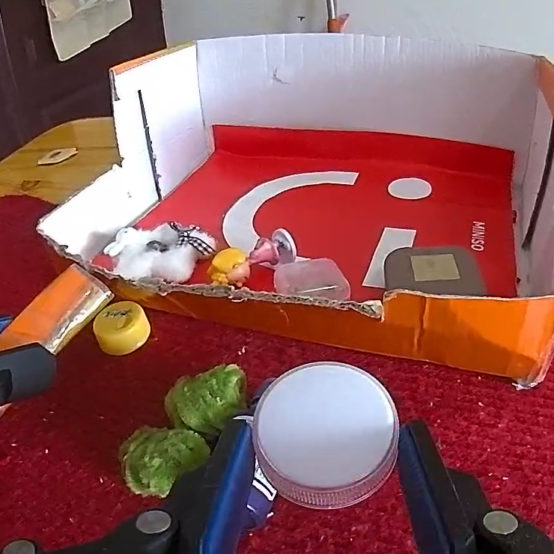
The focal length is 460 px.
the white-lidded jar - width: 1.5 inches
